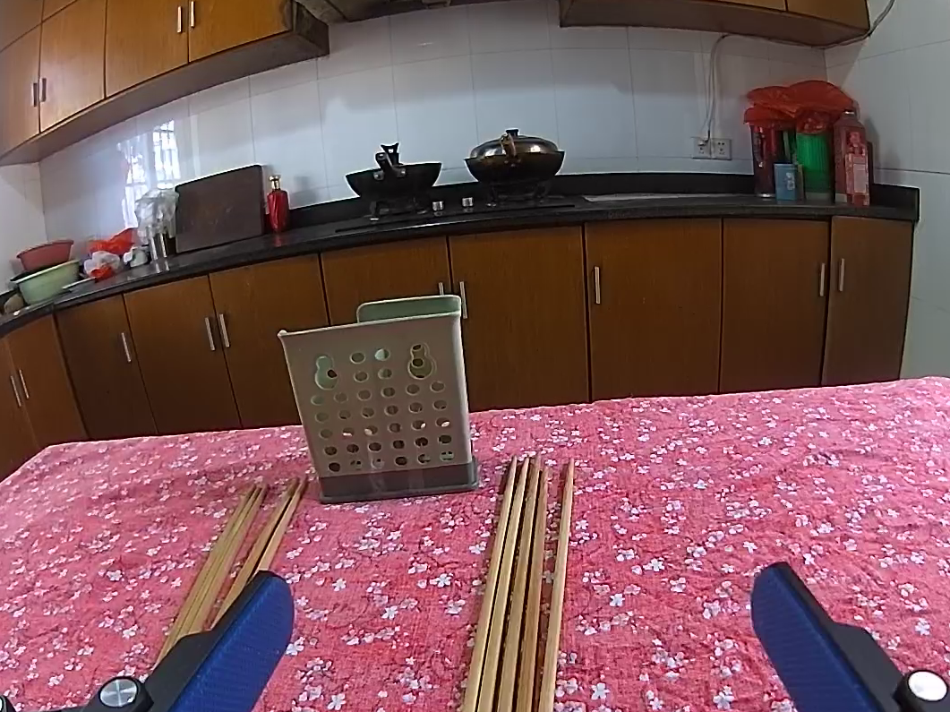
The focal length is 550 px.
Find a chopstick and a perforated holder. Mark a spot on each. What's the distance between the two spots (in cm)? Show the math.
Chopstick: pixel (507, 493), depth ≈ 41.1 cm
Perforated holder: pixel (378, 387), depth ≈ 38.5 cm
Offset in the image plane ≈ 12.0 cm
Depth offset = 41.1 - 38.5 = 2.6 cm
Total distance = √(offset in the image plane² + depth offset²) = √(12.0² + 2.6²) = 12.3 cm
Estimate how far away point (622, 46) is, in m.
1.724
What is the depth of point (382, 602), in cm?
30.9
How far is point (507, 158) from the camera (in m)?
1.541
